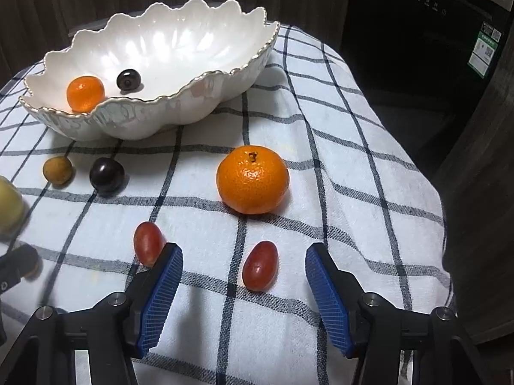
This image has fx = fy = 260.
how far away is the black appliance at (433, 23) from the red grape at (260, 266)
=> Close to 53 cm.
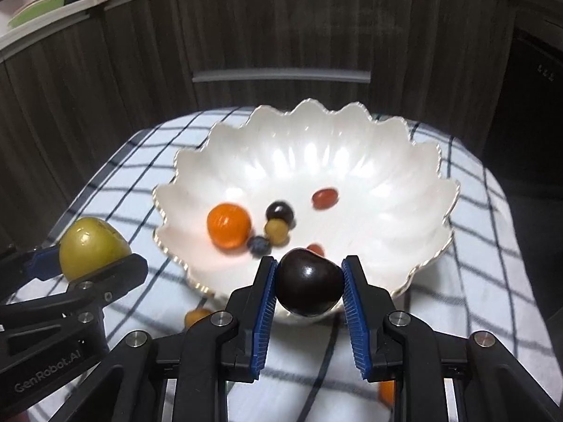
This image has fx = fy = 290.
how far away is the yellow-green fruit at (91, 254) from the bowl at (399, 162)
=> Close to 30 cm.
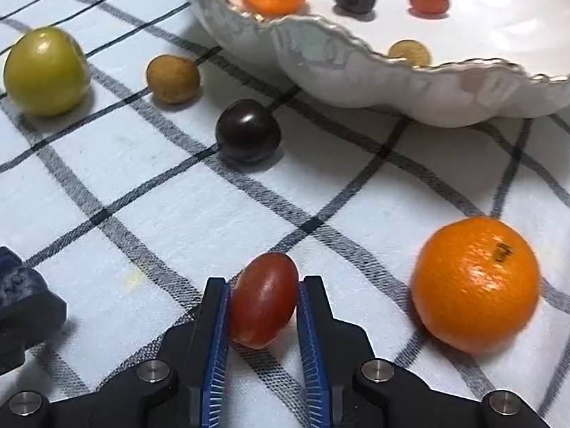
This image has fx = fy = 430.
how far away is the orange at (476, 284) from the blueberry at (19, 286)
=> Close to 15 cm.
